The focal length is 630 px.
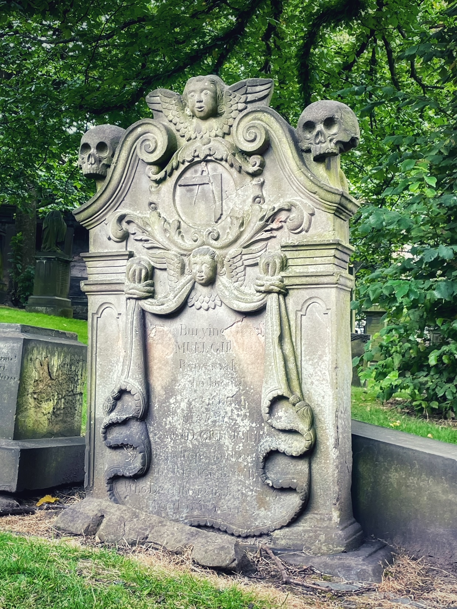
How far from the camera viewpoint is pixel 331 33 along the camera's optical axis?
483 inches

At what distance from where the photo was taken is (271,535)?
153 inches

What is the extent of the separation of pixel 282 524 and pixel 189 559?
705 millimetres

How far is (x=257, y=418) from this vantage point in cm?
403

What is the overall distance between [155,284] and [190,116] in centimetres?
120

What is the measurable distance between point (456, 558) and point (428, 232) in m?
3.87

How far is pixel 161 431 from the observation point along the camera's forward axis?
430 cm

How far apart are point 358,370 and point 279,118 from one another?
6.51m

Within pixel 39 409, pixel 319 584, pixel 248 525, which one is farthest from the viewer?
pixel 39 409

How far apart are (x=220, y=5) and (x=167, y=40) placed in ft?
3.53

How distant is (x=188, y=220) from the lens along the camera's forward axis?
4.37 metres

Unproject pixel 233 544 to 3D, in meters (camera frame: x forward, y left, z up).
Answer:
(3.44, -0.03, -1.31)

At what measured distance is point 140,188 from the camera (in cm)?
454

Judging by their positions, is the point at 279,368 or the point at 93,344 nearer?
the point at 279,368

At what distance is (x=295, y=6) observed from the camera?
10.2 metres

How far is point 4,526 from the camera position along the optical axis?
4125 mm

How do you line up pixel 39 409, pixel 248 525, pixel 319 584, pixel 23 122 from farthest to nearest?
pixel 23 122, pixel 39 409, pixel 248 525, pixel 319 584

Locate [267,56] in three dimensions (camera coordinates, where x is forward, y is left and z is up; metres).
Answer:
(9.91, -0.62, 3.89)

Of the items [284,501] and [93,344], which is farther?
[93,344]

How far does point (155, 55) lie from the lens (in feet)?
31.6

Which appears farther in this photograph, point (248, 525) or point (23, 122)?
point (23, 122)

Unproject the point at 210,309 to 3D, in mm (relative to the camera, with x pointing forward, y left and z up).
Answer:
(4230, 120, -36)

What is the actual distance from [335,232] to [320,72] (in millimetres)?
7427
